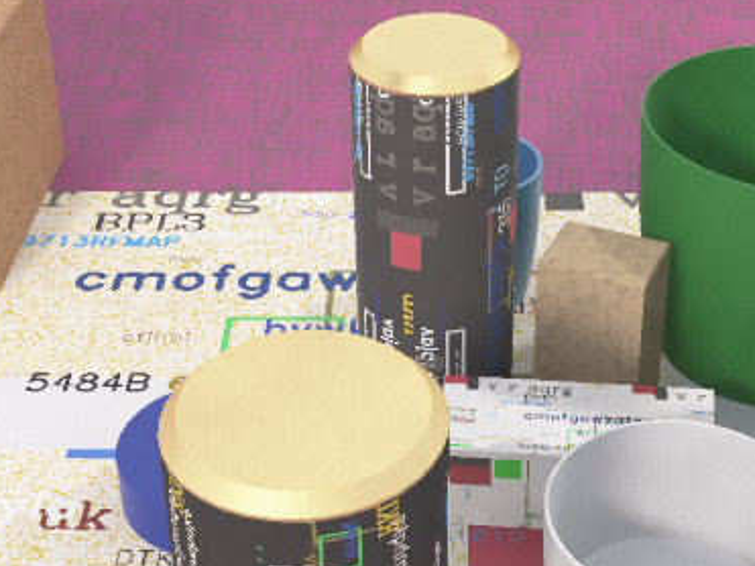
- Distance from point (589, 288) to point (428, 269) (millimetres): 52 mm
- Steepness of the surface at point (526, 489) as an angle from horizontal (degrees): 90°
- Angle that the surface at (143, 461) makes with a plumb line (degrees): 90°
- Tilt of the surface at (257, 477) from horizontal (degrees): 1°
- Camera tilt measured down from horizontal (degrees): 34°
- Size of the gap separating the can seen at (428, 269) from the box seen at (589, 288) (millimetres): 10 mm
